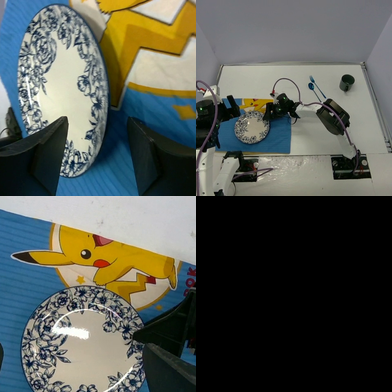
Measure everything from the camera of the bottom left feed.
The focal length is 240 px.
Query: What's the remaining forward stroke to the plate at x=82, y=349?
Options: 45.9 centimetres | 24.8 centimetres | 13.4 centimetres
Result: 13.4 centimetres
